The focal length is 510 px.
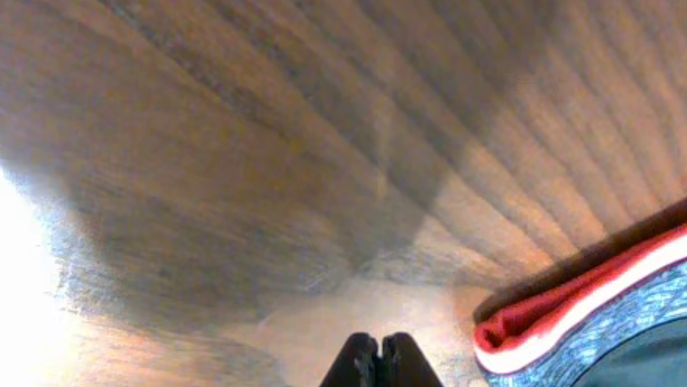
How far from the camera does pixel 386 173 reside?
0.089 m

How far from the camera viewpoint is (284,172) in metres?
0.083

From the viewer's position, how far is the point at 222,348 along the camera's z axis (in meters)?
0.107

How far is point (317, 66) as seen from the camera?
0.072 m

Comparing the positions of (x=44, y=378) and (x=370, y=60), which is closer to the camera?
(x=370, y=60)

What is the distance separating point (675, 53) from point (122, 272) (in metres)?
0.108

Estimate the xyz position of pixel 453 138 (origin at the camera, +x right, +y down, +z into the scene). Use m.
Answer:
(0.020, -0.010, 0.089)

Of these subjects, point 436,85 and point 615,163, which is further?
point 615,163

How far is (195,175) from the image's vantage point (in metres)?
0.079

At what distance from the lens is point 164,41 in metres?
0.065

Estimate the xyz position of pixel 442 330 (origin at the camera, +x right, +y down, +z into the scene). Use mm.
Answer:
(26, 36, 132)

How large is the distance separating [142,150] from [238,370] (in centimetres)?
6.0

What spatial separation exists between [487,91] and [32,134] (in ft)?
0.220

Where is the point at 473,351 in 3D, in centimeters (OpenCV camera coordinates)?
(3.8, 4.5, 14.4)

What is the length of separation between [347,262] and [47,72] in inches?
2.38

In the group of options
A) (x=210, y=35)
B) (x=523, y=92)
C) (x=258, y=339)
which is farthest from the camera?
(x=258, y=339)

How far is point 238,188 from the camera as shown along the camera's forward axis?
82 millimetres

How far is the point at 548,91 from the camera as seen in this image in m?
0.088

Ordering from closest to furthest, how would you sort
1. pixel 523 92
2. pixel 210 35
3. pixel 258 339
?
1. pixel 210 35
2. pixel 523 92
3. pixel 258 339

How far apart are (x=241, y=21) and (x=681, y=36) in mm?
80

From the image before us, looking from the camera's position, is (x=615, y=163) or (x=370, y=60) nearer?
(x=370, y=60)

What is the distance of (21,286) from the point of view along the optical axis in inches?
3.25

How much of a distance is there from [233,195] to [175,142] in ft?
0.044
